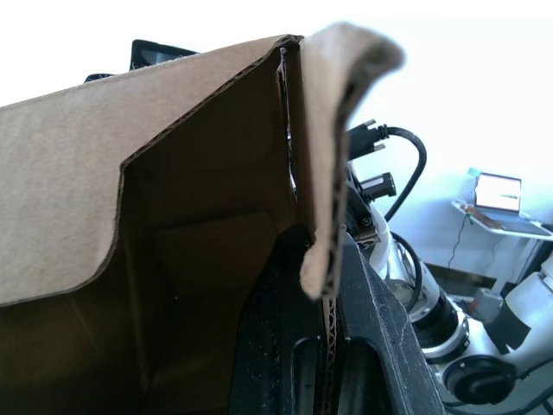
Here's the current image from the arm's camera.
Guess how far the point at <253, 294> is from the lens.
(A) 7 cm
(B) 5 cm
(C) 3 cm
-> A
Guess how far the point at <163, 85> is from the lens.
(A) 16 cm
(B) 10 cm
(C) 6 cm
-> C
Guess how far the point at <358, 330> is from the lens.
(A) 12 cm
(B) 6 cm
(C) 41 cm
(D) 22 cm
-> B
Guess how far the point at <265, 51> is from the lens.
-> 6 cm
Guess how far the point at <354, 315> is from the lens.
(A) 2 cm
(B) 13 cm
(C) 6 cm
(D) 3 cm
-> C
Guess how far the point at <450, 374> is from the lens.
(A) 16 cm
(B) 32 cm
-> B
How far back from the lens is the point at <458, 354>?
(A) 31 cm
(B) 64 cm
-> A
